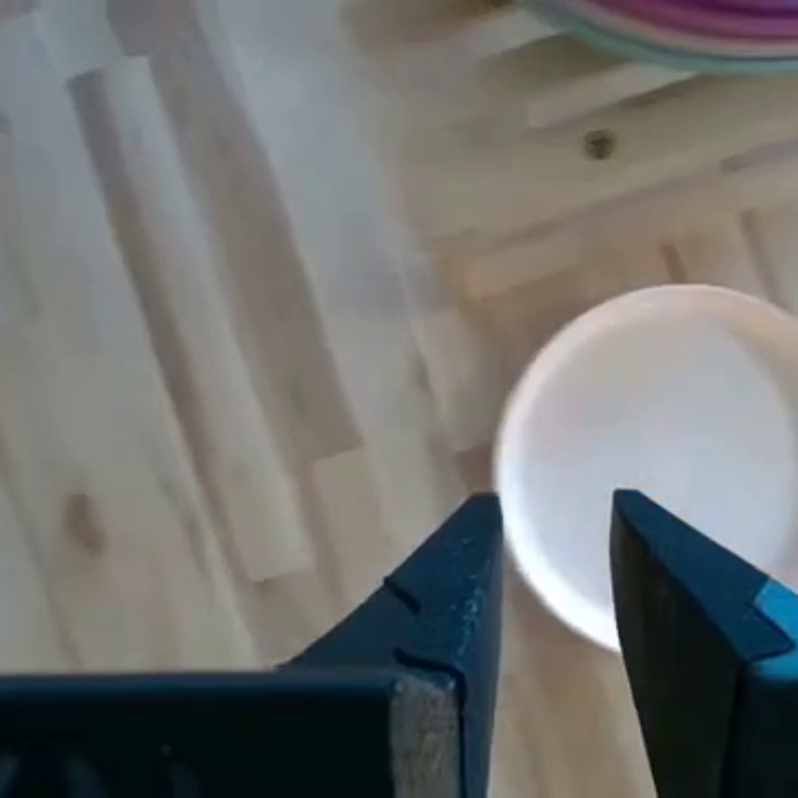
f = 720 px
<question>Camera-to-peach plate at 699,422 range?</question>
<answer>about 0.375 m</answer>
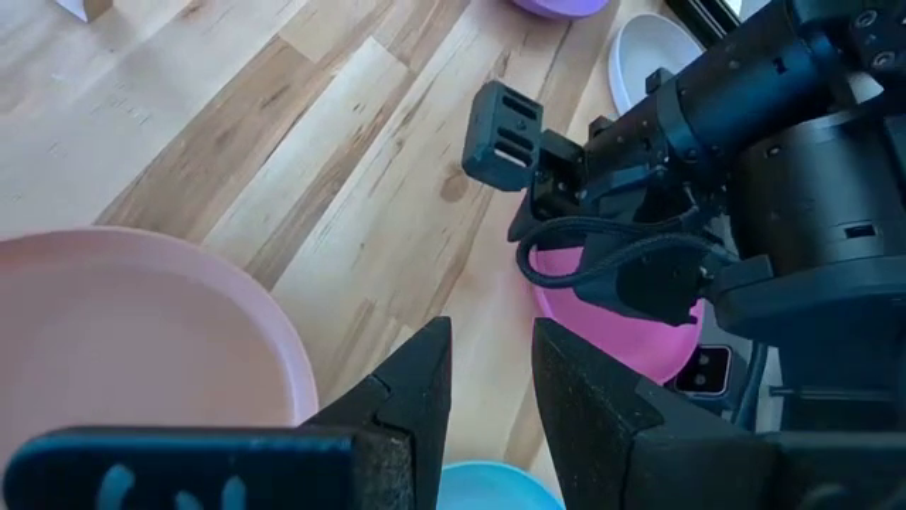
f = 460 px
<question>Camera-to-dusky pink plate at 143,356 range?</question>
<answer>about 0.222 m</answer>
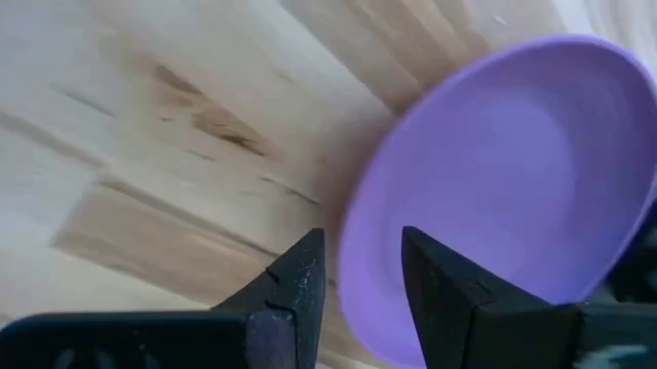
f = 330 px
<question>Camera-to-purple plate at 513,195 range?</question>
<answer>about 0.202 m</answer>
